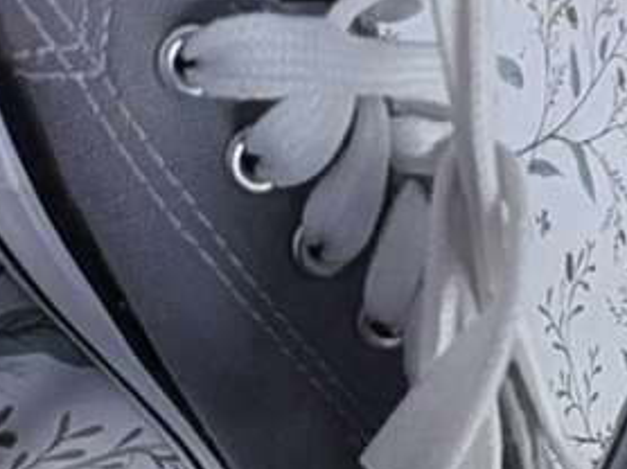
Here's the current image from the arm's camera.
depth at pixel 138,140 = 9.8 cm
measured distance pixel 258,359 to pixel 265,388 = 0.5 cm
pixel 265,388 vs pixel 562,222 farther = pixel 562,222
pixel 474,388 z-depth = 9.1 cm
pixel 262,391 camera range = 11.3 cm
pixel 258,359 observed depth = 11.1 cm
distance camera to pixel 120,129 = 9.7 cm
